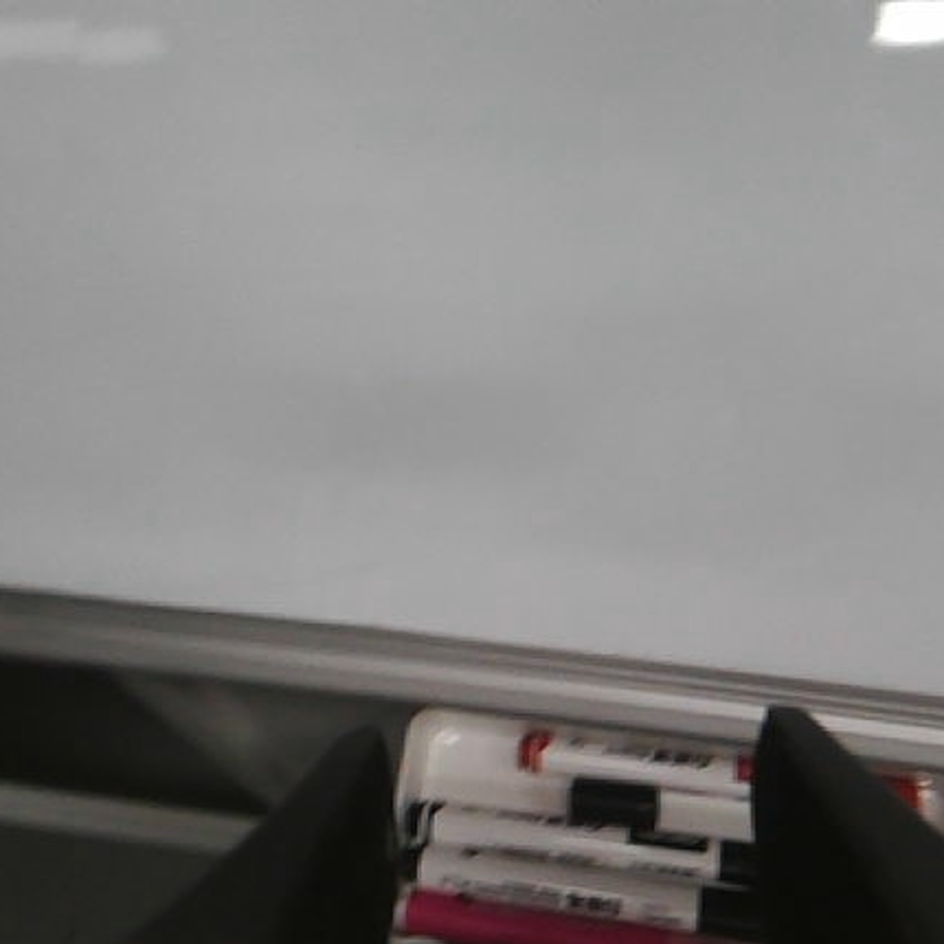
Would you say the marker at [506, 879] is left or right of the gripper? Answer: Left.
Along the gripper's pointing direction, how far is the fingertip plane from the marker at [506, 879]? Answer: 0.214 m.
